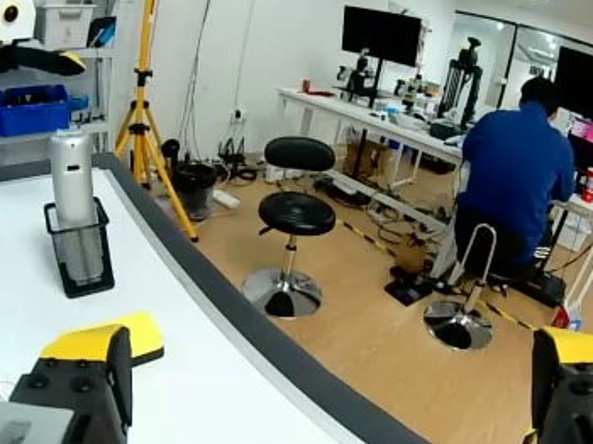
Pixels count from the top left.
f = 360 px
Need depth of the spot at (449, 0) from the camera. Answer in a sentence.
Its depth is about 4.49 m.

Straight-line distance, the spot at (449, 0) to the spot at (529, 105)? Tell me briefly.
Just about 4.73 m.

How far is the spot at (437, 236) from where the picture was taken? Tell me briefly.
2.29 m from the camera.

